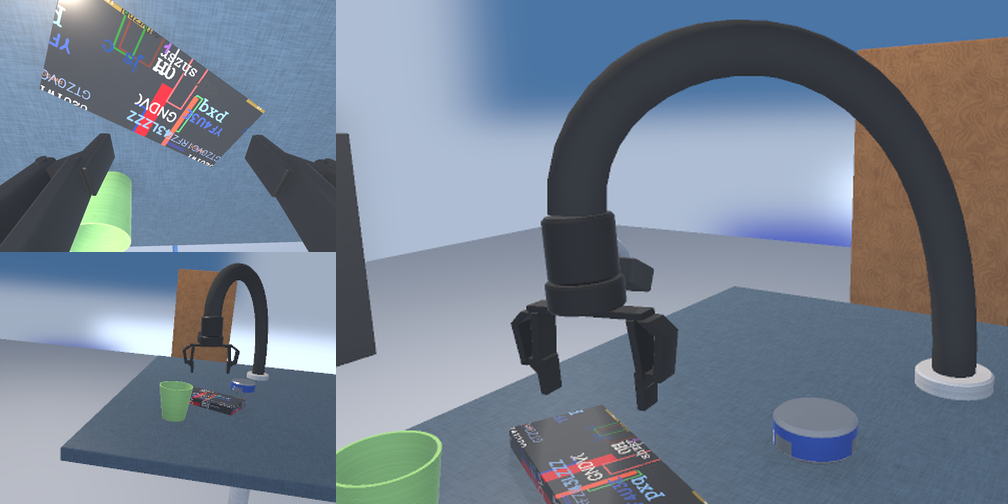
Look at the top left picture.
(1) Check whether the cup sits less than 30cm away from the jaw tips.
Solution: yes
